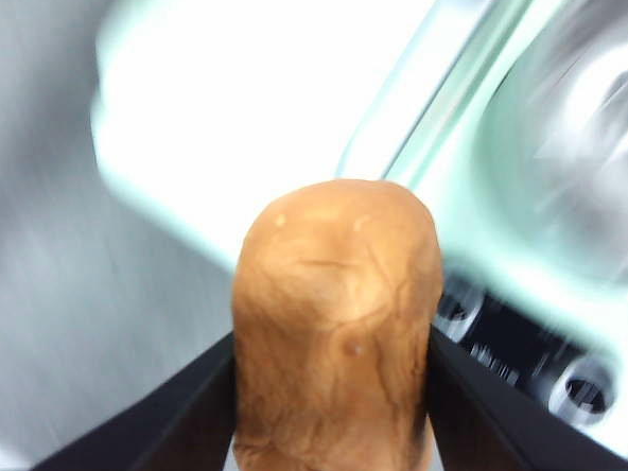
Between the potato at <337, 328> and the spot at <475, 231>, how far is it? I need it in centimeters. I'd say 20.1 centimeters.
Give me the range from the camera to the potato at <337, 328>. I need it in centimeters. 9.3 centimeters from the camera.
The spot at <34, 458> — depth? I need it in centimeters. Close to 34.8 centimeters.
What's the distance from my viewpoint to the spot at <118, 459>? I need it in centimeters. The camera is 7.1 centimeters from the spot at <118, 459>.
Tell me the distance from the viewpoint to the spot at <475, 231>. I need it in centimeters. 27.2 centimeters.
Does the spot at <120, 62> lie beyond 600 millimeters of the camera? No
